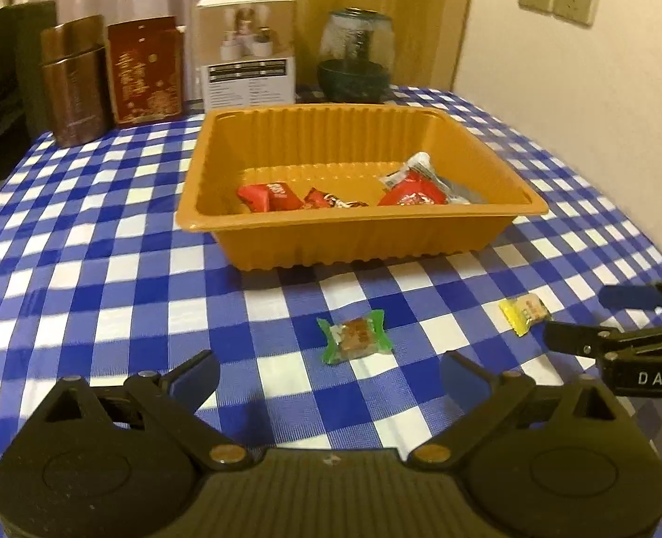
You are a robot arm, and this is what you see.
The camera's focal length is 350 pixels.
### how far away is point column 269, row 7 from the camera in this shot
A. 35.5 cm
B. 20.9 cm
A

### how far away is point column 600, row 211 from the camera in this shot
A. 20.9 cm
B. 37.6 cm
B

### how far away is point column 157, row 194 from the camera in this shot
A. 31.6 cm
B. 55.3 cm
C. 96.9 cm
A

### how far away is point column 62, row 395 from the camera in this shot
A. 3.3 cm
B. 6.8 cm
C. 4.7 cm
B

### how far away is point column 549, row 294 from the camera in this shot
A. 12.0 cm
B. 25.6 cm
B

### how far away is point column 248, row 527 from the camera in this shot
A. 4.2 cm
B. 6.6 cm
A

